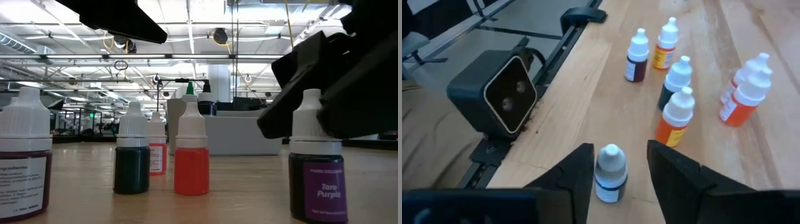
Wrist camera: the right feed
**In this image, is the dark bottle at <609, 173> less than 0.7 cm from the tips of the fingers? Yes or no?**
no

